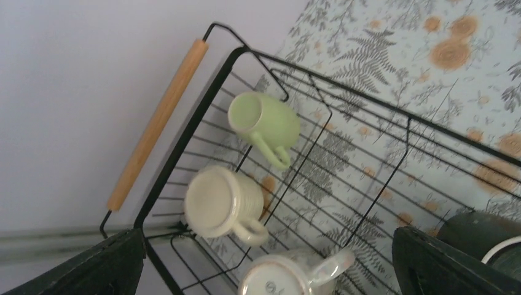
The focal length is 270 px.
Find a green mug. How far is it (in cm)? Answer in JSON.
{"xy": [263, 120], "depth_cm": 35.1}
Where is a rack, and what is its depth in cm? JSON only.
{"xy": [349, 182], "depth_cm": 39.7}
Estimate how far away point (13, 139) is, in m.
0.284
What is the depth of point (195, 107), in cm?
43.8
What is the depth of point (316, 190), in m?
0.419
